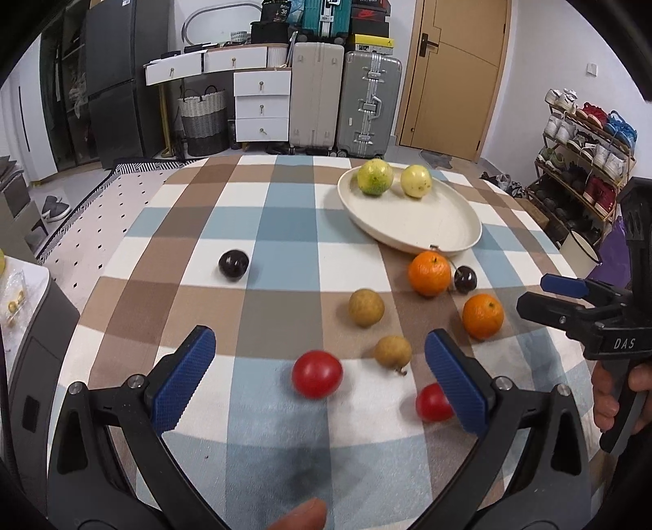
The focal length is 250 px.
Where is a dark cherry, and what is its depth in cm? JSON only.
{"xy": [234, 262], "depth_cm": 26.9}
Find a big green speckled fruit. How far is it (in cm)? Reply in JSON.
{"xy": [374, 175], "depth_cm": 40.7}
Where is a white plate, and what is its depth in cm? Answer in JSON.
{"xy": [442, 219], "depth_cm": 41.0}
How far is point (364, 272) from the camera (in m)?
0.308
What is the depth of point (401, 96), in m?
2.284
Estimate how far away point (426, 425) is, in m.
0.174
